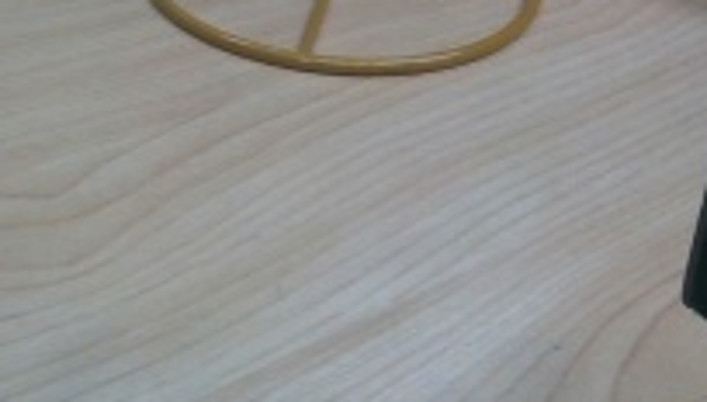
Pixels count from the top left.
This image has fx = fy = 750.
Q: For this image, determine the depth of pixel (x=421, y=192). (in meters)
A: Around 0.211 m.
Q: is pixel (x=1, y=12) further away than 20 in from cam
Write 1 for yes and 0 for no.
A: 0
